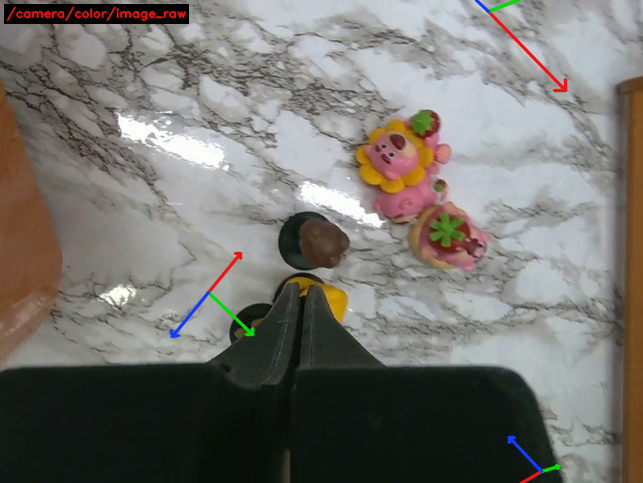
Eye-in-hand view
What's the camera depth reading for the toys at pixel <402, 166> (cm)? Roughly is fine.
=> 29 centimeters
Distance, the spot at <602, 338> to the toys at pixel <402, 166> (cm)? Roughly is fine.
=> 32 centimeters
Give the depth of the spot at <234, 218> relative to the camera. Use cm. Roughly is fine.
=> 30 centimeters
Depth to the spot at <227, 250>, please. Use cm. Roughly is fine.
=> 30 centimeters
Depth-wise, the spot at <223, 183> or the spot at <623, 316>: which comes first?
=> the spot at <223, 183>
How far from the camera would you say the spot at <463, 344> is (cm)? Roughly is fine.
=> 37 centimeters
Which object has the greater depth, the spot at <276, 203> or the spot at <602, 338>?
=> the spot at <602, 338>
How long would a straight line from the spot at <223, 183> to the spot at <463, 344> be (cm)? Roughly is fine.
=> 26 centimeters
